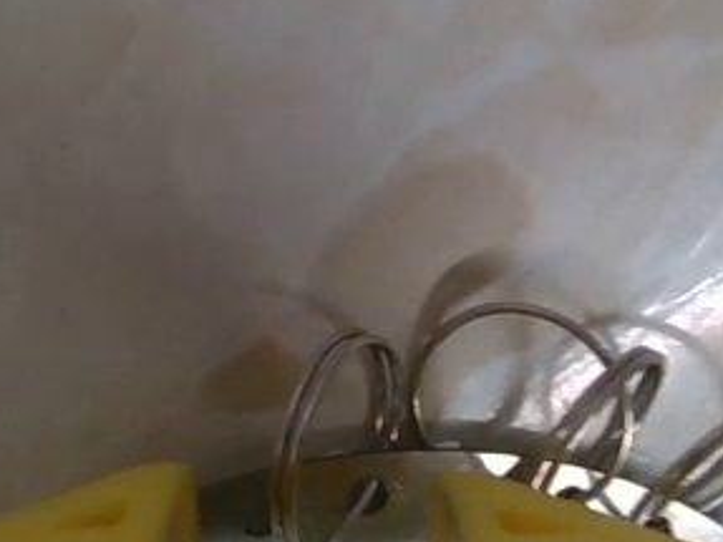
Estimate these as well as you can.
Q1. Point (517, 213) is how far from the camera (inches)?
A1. 4.2 in or so.

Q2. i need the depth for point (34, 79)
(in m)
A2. Roughly 0.092 m from the viewpoint.

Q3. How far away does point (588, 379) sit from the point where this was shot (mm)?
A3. Looks like 114 mm.

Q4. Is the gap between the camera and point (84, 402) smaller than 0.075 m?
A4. Nope.

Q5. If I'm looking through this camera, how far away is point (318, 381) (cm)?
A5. That's 10.7 cm.

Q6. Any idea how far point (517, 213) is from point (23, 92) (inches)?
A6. Somewhere around 2.1 in.

